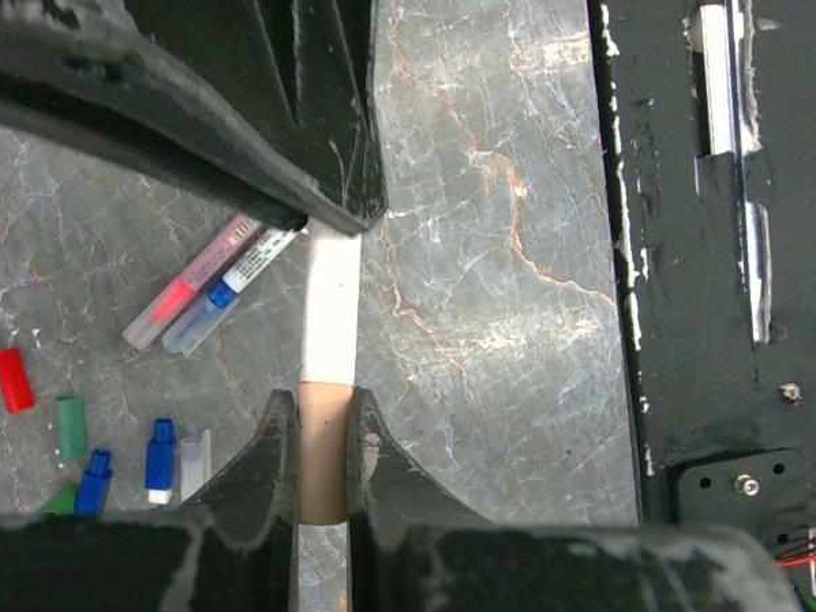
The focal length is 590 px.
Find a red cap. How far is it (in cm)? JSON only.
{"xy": [4, 357], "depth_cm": 27.8}
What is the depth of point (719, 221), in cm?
29.3
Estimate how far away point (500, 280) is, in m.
0.292
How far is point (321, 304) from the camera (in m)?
0.131
